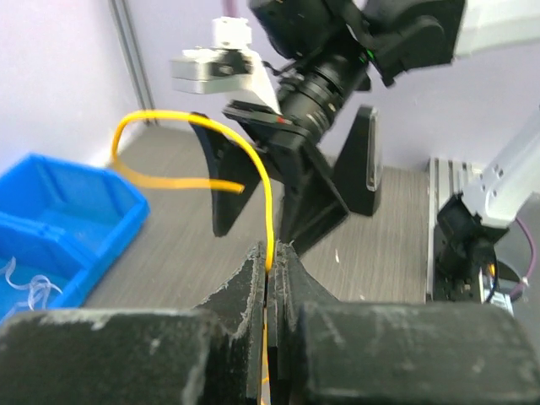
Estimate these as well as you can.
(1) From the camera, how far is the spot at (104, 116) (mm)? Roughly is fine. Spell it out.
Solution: eight hundred fifty-five millimetres
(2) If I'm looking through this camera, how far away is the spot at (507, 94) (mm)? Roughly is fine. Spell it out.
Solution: six hundred eighty-four millimetres
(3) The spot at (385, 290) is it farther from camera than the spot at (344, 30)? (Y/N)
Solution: Y
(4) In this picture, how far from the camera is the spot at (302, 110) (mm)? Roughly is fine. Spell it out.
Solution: two hundred ninety-six millimetres
